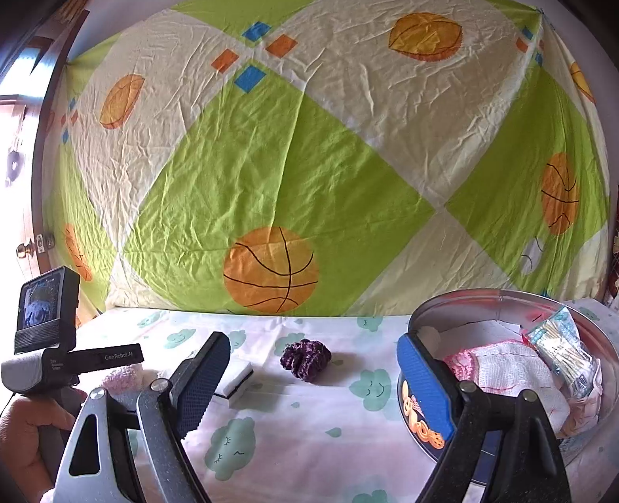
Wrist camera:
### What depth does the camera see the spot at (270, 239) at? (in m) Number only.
0.337

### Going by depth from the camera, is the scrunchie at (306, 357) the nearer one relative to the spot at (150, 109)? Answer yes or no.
Yes

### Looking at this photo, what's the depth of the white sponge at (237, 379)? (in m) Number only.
0.216

